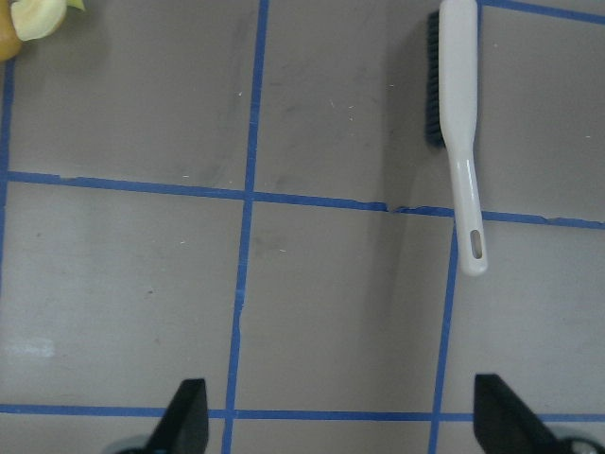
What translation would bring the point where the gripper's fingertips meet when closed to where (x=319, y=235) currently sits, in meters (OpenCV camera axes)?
(0.001, -0.048, 0.322)

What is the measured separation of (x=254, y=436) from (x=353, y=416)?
0.370ft

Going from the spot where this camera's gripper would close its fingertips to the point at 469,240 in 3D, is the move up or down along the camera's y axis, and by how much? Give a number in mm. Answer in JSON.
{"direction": "up", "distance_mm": 44}

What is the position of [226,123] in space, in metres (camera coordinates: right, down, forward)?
(-0.086, -0.106, 0.461)

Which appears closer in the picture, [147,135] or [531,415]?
[531,415]

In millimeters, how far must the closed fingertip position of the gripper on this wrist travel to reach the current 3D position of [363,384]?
364

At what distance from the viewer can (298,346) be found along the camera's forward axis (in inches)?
19.12

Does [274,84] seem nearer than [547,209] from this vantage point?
Yes

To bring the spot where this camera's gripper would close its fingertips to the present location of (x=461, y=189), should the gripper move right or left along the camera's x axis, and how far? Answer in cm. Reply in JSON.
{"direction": "right", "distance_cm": 14.1}

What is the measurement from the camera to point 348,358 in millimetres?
494

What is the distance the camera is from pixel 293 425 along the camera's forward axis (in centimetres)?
49.0

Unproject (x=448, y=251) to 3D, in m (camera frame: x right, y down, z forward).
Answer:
(0.162, 0.031, 0.503)

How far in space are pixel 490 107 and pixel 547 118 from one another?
0.07m

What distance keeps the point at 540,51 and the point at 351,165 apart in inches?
10.21

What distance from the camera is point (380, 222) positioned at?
49.0 centimetres

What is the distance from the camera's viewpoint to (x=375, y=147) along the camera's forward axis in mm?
484

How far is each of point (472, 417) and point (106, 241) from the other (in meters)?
0.46

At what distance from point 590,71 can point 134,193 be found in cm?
53.7

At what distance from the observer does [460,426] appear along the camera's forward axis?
1.702 feet

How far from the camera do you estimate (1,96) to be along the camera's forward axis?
0.43m

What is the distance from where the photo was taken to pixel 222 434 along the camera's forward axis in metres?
0.48

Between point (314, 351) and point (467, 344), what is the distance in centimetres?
18.2

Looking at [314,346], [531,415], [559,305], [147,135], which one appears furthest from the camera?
[559,305]

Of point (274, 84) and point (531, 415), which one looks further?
point (274, 84)

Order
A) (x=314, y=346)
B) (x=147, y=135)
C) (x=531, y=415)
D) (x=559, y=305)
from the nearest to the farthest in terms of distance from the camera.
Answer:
(x=531, y=415) < (x=147, y=135) < (x=314, y=346) < (x=559, y=305)

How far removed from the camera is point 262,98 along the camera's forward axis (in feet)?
1.52

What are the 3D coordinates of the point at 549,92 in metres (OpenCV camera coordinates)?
(0.282, -0.154, 0.508)
